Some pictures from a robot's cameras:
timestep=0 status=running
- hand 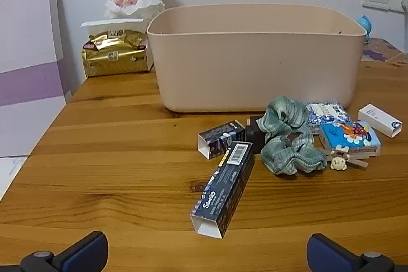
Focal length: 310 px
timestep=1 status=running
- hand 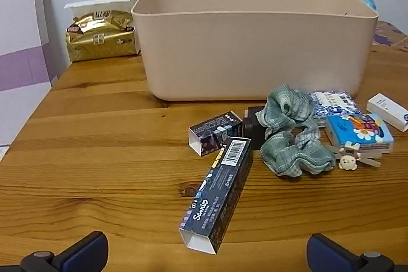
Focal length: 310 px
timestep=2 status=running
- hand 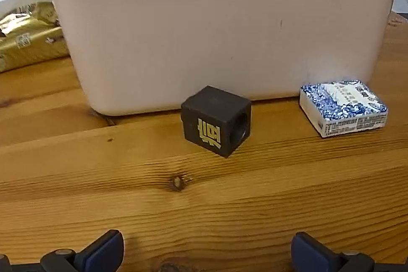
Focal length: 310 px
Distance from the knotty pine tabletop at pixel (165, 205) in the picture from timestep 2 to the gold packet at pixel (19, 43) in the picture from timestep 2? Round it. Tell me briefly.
Roughly 33 centimeters.
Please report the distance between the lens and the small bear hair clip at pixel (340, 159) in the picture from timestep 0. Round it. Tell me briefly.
I'd estimate 32 centimeters.
